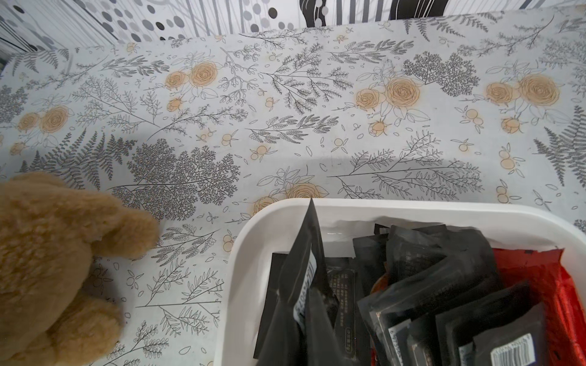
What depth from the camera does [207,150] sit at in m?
0.250

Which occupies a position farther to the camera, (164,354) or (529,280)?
(164,354)

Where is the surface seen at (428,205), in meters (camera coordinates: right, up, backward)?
(0.092, -0.014, -0.144)

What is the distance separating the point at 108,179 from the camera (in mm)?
251

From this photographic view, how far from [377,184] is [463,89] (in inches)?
6.01

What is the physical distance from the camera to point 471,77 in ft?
0.804

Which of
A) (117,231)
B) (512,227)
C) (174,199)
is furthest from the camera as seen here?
(174,199)

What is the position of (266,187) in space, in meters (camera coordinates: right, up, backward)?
(-0.033, -0.004, -0.229)

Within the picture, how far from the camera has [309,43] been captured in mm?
282

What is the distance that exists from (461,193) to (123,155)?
39.1 cm

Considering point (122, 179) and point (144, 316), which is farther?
point (122, 179)

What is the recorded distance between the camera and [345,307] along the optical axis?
15.3 centimetres

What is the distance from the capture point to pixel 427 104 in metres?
0.240

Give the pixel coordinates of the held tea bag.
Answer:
[301, 285]

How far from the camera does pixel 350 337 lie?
0.481ft

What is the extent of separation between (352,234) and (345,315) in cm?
6.8

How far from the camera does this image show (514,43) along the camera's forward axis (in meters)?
0.253

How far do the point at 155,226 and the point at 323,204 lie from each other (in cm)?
18.5
